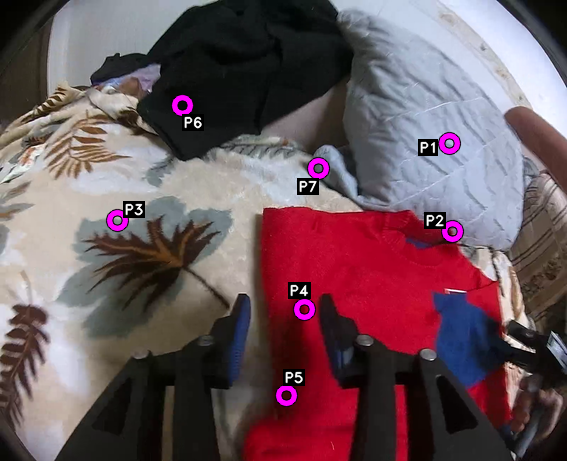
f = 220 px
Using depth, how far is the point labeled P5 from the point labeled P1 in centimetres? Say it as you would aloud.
thirty-four centimetres
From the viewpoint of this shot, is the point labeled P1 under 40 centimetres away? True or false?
true
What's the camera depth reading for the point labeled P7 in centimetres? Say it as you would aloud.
twenty-six centimetres
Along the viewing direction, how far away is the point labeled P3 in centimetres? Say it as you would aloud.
fifteen centimetres
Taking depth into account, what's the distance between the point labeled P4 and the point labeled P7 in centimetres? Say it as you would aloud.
nineteen centimetres
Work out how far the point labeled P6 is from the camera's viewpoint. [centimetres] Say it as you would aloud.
twenty-three centimetres
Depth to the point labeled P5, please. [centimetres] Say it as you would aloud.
ten centimetres
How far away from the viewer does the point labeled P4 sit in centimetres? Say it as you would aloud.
fourteen centimetres
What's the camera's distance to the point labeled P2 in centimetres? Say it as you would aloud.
twenty-five centimetres
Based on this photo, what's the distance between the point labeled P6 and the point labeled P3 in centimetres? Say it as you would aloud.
eighteen centimetres
